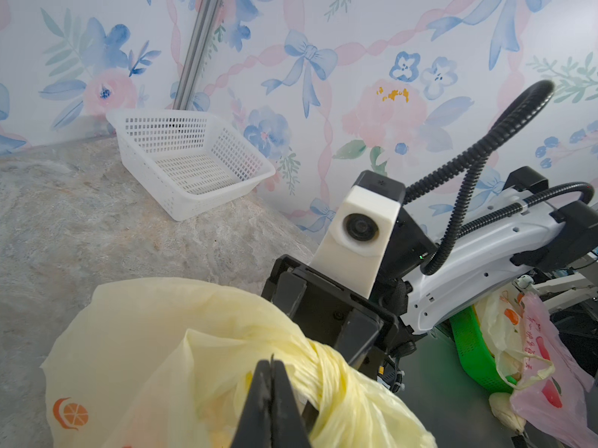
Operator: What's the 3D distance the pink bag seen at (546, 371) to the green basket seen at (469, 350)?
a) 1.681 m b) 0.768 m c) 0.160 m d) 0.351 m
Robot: c
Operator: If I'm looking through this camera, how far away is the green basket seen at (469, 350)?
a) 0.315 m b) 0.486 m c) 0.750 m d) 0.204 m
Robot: c
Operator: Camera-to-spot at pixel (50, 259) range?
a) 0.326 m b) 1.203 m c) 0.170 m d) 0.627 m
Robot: a
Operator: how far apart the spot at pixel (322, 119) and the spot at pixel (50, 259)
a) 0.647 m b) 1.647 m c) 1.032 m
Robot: a
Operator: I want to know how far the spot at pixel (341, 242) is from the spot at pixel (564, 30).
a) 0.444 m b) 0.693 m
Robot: b
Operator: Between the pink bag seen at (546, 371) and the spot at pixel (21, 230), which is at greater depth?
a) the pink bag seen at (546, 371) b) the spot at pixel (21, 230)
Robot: a
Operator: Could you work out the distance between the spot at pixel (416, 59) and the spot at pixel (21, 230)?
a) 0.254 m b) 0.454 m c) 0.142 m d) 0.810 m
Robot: d
